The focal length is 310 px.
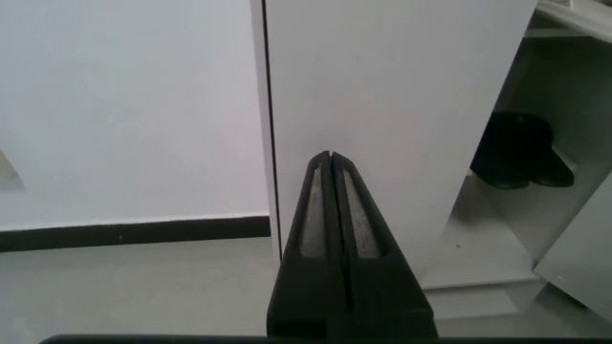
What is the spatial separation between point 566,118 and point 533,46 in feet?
0.490

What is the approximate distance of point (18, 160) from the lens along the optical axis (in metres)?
0.607

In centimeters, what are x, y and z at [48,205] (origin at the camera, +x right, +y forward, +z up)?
(-55.6, 67.7, -6.7)

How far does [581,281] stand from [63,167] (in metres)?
0.945

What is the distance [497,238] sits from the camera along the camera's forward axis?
2.021 ft

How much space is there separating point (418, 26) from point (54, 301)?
826 millimetres

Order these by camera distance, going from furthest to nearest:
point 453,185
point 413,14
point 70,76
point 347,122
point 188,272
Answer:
point 188,272, point 70,76, point 453,185, point 347,122, point 413,14

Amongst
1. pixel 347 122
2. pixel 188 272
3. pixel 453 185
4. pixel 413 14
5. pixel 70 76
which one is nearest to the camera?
pixel 413 14

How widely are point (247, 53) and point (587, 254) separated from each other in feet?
2.014

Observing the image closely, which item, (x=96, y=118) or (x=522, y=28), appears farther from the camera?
(x=96, y=118)

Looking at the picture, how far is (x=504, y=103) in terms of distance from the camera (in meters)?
0.622

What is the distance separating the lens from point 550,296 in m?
0.681

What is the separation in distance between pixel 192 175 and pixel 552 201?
666mm

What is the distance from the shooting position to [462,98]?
1.017ft

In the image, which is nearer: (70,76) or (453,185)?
(453,185)

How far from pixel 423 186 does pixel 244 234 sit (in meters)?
0.492

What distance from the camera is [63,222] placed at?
2.315 feet

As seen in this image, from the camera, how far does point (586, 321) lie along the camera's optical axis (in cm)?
64.2

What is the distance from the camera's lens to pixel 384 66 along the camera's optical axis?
0.280m

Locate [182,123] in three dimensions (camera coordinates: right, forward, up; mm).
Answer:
(-229, 587, 96)

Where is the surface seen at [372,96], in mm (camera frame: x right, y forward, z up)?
(63, 296, 75)

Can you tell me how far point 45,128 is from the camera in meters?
0.571

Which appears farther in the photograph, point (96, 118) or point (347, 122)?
point (96, 118)
